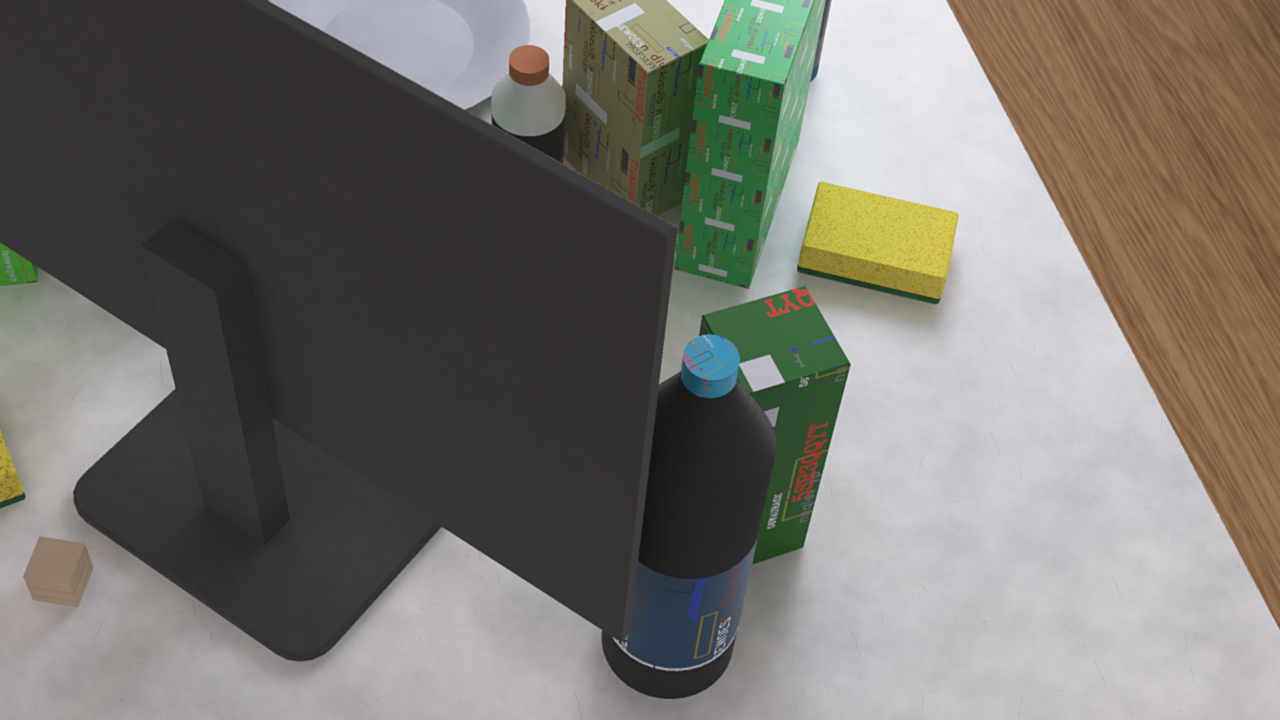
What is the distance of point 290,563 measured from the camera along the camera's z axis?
1207mm

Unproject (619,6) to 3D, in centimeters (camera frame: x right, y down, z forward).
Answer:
(-1.5, -25.8, 132.1)

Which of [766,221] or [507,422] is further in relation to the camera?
[766,221]

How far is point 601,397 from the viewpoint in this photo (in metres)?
0.886

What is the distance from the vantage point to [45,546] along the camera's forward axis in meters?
1.180

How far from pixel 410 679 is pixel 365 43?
0.588 meters

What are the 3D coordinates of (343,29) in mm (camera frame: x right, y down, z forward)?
(-249, -278, 1523)

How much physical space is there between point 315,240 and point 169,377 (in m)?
0.399

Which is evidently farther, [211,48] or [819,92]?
[819,92]

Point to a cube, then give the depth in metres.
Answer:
[58, 571], 1.169 metres

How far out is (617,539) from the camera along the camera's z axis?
97.4 cm

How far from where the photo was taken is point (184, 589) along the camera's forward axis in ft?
3.928

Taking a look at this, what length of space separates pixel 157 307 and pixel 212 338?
1.71 inches

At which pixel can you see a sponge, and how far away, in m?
(878, 242), 1.382 m

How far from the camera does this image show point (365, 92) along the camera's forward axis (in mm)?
829

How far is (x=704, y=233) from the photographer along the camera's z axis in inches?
53.18

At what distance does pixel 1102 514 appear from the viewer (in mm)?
1283

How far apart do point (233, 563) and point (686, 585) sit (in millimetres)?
331

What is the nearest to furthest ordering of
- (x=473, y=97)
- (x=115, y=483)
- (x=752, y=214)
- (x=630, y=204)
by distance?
1. (x=630, y=204)
2. (x=115, y=483)
3. (x=752, y=214)
4. (x=473, y=97)
